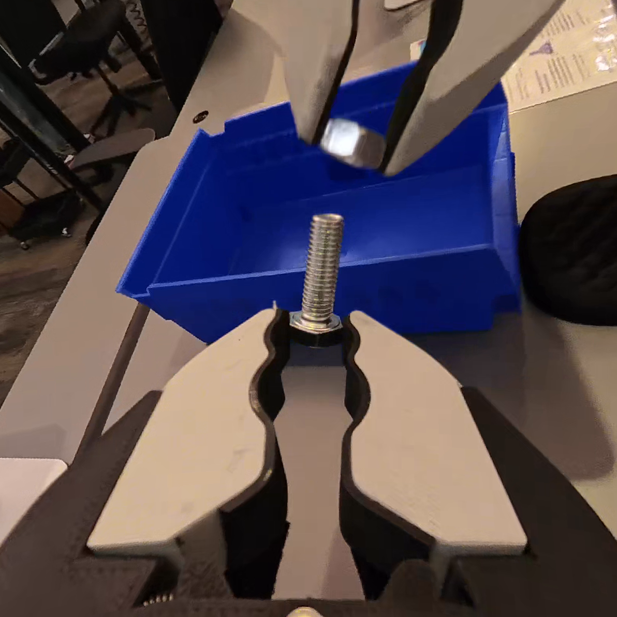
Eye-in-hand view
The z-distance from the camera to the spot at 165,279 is 38.2 centimeters.
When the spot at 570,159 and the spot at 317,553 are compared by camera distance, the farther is the spot at 570,159.
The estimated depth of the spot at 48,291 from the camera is 210.2 centimeters.
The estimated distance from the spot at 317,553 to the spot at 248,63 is 88.7 centimeters.
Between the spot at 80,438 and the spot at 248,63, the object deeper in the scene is the spot at 248,63.
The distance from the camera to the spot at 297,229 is 45.9 centimeters.
